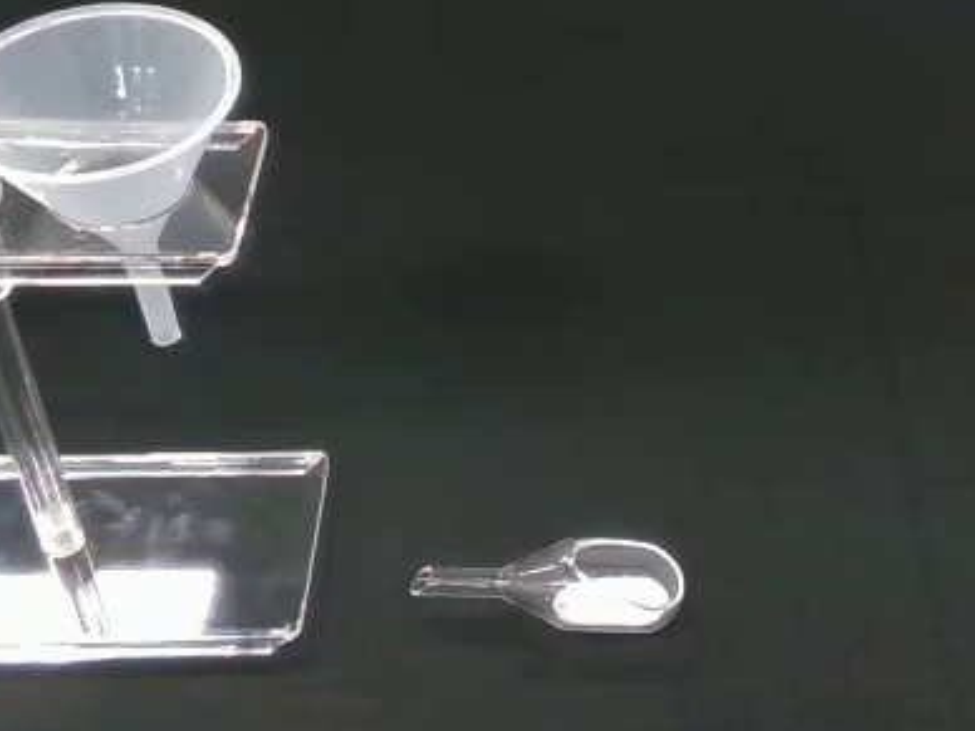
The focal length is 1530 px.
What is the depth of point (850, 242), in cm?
77.9
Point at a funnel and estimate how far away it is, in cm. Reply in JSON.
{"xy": [89, 106], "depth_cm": 50.7}
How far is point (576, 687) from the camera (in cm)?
57.7
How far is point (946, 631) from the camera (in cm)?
59.9
